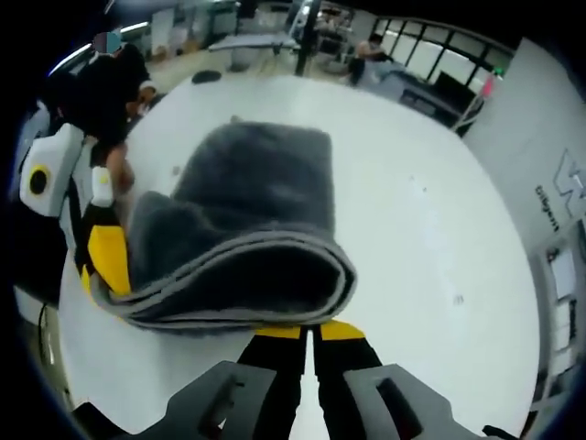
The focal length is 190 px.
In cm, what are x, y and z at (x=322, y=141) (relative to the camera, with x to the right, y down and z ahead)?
(2.8, -14.2, 29.4)

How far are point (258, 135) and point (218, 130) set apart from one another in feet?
0.256

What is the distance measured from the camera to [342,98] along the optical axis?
457 millimetres

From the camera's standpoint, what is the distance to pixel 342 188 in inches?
10.19

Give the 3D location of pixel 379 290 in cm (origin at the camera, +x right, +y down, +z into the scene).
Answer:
(8.1, 6.7, 19.4)

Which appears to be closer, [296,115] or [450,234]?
[450,234]

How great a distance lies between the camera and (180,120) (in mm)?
283

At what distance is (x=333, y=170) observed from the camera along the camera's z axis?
274mm

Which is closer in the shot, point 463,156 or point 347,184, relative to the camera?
point 347,184

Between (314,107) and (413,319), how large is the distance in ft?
1.450

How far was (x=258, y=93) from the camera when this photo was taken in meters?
0.383

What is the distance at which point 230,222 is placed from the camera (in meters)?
0.185

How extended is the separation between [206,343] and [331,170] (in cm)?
26.0

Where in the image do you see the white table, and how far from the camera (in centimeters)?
(439,239), 25.4 centimeters

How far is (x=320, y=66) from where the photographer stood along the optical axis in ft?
10.449

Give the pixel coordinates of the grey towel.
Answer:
(246, 230)

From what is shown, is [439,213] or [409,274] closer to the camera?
[409,274]

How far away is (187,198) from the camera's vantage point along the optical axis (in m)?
0.193

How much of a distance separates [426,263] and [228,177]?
277mm
